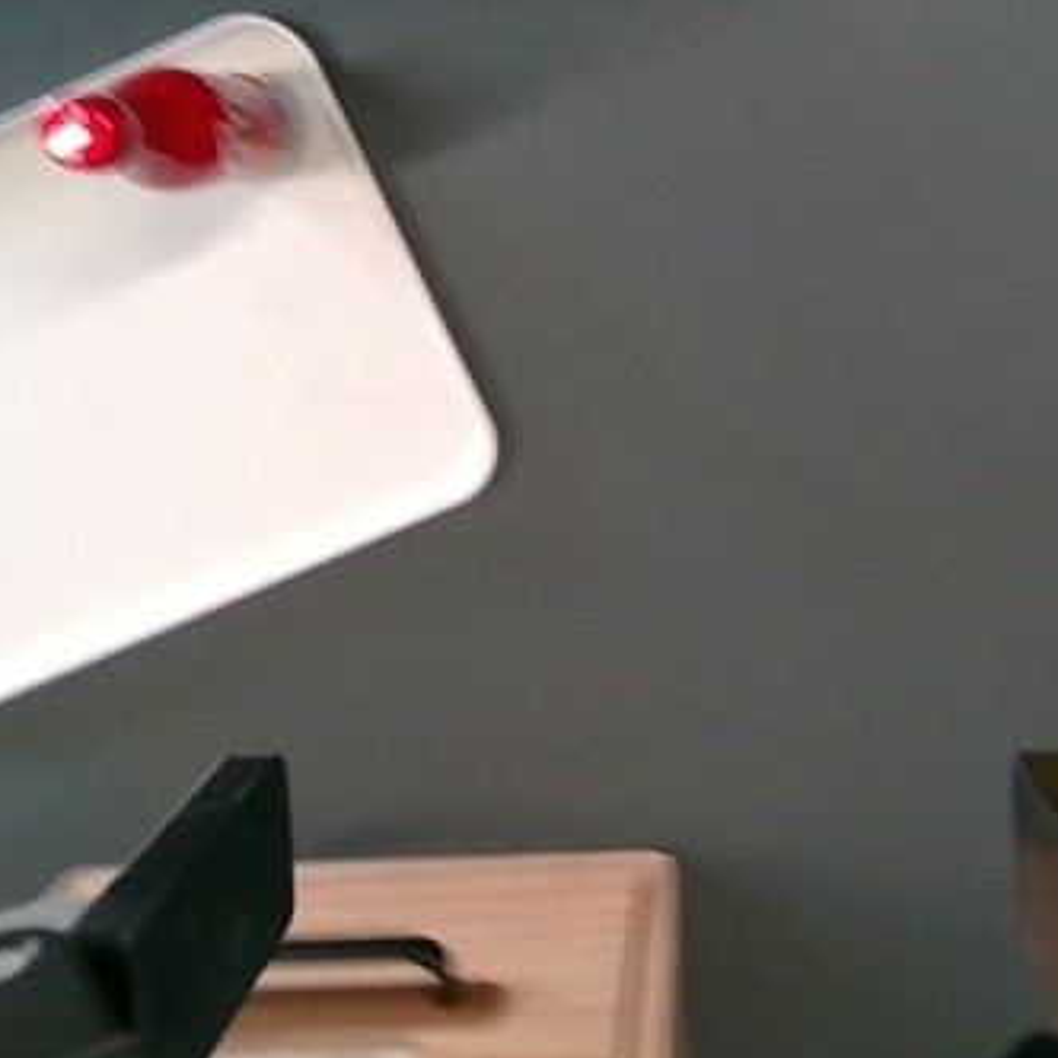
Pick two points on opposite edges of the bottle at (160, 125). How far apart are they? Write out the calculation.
Real size ≈ 4.8 cm
Opposite edges: (160, 68), (160, 186)
Size in pixels = 186 − 68 = 118 px
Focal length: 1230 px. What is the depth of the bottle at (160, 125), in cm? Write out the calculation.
Distance = focal length × real size ÷ size in pixels = 1230 × 4.8 ÷ 118 = 50.0 cm
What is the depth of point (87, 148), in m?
0.440
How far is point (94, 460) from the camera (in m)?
0.630
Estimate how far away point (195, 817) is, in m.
0.124
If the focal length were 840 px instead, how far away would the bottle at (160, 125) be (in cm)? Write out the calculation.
Distance = focal length × real size ÷ size in pixels = 840 × 4.8 ÷ 118 = 34.2 cm
